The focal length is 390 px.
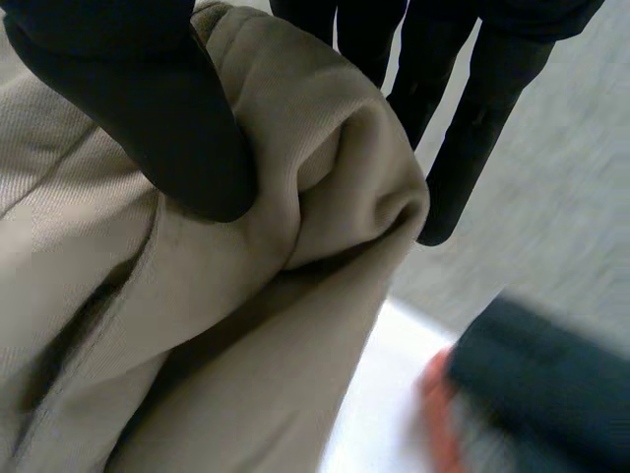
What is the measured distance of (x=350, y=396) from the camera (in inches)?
14.06

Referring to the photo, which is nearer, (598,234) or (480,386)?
(480,386)

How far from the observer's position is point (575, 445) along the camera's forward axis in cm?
21.1

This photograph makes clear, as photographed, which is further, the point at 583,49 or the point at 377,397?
the point at 583,49

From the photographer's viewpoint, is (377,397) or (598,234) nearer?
(377,397)

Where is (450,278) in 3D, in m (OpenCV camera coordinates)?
(0.229, 0.074, 0.638)

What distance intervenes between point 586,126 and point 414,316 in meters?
0.384

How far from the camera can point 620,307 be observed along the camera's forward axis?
1.899 feet

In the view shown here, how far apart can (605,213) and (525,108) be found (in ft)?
0.635

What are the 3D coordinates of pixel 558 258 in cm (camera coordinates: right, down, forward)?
(37.9, 3.9, 59.1)

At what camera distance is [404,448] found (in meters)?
0.326

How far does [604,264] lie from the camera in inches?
22.65

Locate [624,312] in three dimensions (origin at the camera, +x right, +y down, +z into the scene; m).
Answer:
(0.472, 0.120, 0.579)

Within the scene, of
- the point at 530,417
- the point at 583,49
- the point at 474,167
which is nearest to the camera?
the point at 474,167

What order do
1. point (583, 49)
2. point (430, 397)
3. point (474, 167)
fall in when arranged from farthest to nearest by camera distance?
point (583, 49) → point (430, 397) → point (474, 167)

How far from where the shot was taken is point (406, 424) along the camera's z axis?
35.8 cm

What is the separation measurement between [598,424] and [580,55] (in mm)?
535

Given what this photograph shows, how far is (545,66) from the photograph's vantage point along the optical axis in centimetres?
55.6

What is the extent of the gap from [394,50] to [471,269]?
0.369 metres

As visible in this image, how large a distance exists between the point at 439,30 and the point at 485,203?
542 mm

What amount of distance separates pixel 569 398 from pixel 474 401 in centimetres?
5.1

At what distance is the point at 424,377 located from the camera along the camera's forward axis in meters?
0.448

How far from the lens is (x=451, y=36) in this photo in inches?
4.68
